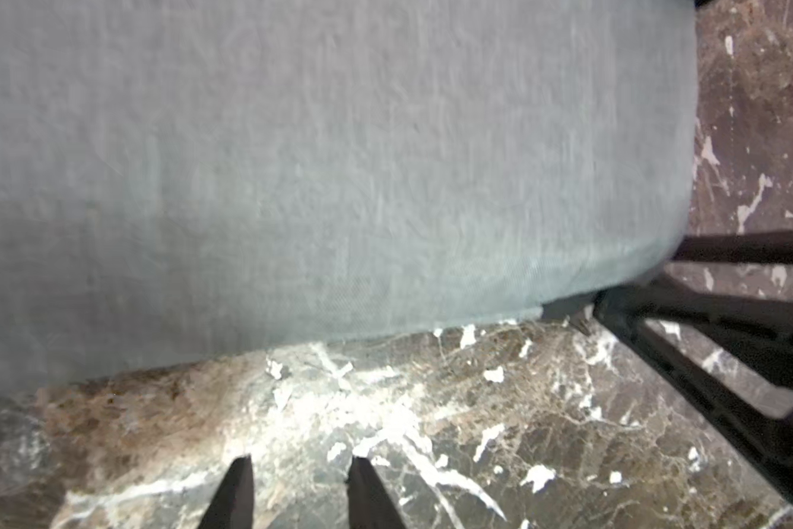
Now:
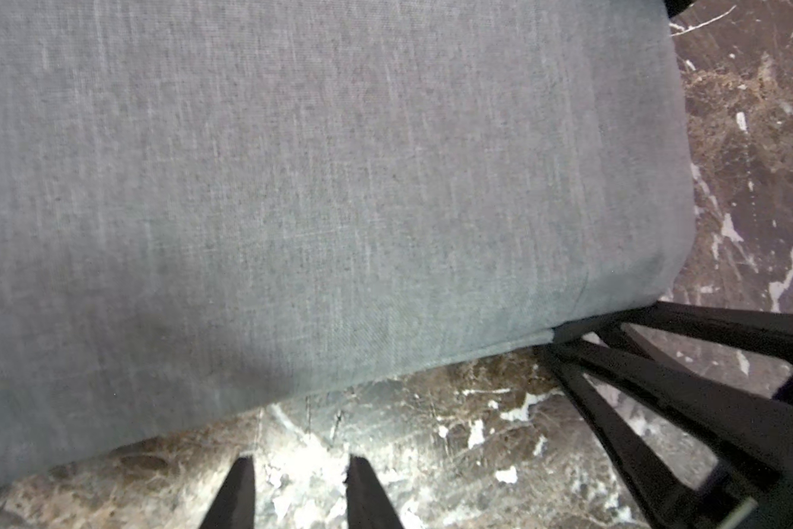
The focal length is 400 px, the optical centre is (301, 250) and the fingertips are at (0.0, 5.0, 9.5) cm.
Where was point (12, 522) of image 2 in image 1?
[4, 406]
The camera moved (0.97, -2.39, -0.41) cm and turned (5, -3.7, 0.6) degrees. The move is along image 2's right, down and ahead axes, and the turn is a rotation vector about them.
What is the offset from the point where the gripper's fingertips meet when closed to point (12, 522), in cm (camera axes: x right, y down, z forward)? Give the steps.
Match in image 1: (4, 406)
Lens distortion: small, but non-square pixels can throw off triangulation
Estimated depth: about 12.2 cm
Right of the camera: about -8.8 cm
Down from the camera: about 7.8 cm
From the fingertips = (right, down, depth) - fingertips = (-8.8, 7.8, 12.2) - (0.0, 5.0, 9.5) = (-8.8, 2.8, 2.7) cm
Between the fingers? no
